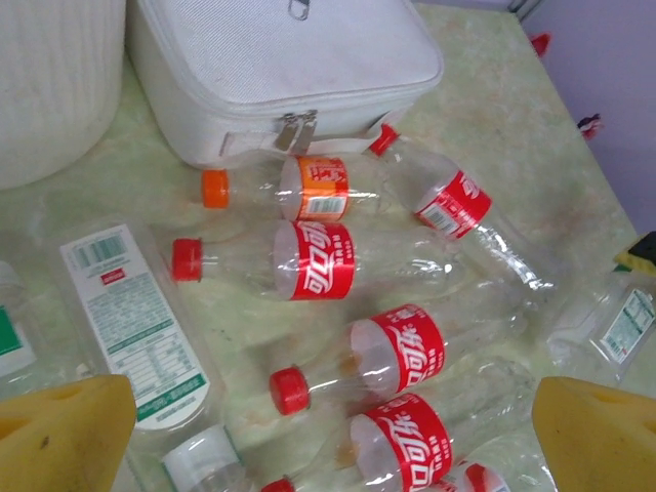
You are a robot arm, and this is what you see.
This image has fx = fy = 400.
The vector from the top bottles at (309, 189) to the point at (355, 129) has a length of 9.0 cm.
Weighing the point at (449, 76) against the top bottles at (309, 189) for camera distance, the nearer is the top bottles at (309, 189).
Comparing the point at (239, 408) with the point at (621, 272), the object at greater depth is the point at (621, 272).
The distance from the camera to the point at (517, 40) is 64.5 cm.
